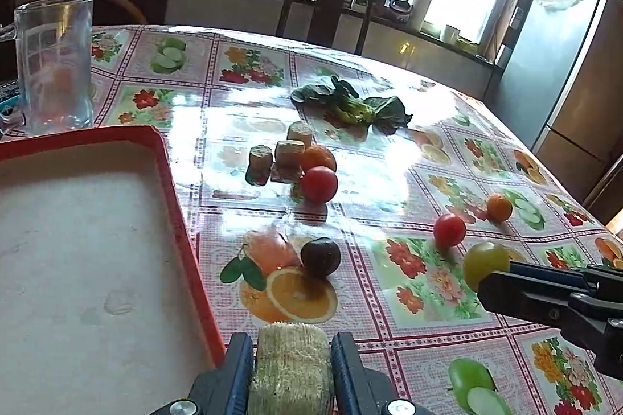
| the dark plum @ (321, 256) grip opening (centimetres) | 2.8 |
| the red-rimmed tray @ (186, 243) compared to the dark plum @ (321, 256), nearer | red-rimmed tray |
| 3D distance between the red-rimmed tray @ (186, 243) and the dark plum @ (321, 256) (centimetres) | 8.9 |
